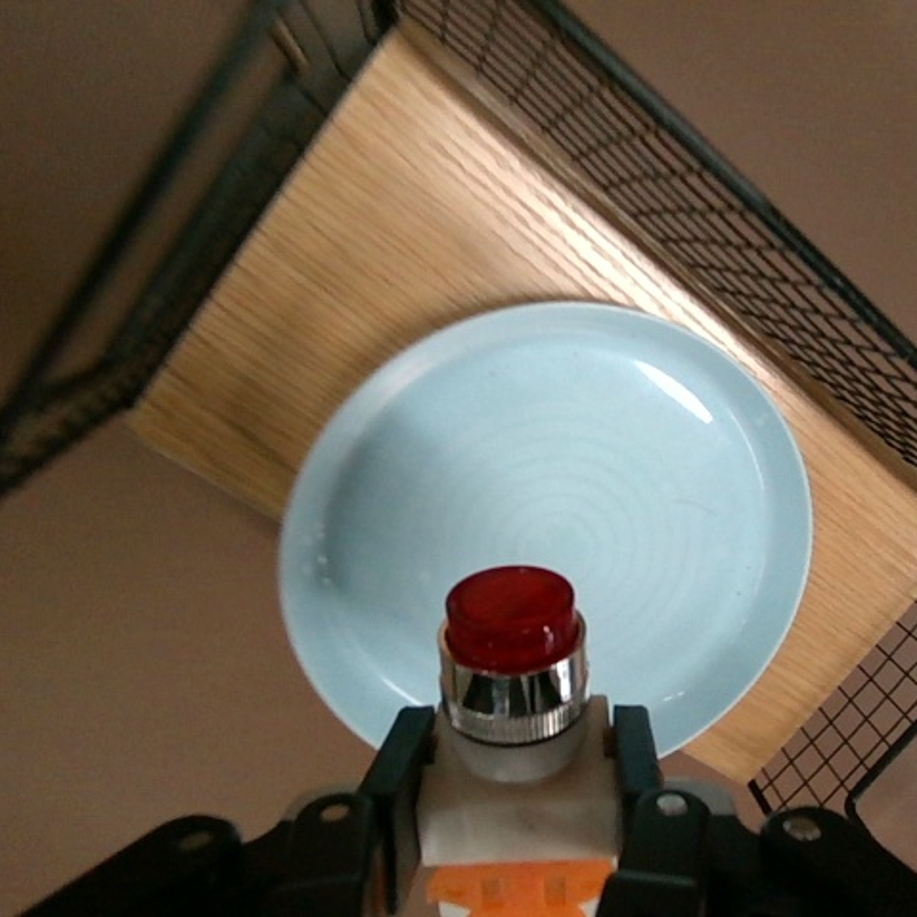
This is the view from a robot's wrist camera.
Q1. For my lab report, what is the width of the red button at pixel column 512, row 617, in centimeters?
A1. ~2.3 centimeters.

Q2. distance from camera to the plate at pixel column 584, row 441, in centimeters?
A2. ~25.7 centimeters.

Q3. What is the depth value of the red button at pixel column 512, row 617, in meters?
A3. ~0.127 meters.

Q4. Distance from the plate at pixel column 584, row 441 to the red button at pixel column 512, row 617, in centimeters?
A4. ~13.6 centimeters.

